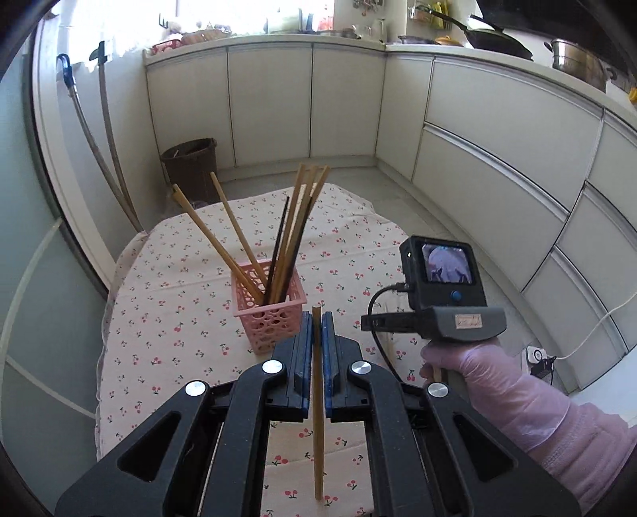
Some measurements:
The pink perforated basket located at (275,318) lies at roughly 25.9 centimetres from the camera.
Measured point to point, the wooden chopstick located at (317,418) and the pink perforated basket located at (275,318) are 15.7 centimetres apart.
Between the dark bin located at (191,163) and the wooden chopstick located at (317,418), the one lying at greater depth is the dark bin.
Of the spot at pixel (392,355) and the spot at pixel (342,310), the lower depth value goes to the spot at pixel (392,355).
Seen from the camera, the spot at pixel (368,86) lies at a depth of 104.4 centimetres.
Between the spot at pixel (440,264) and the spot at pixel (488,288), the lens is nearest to the spot at pixel (440,264).
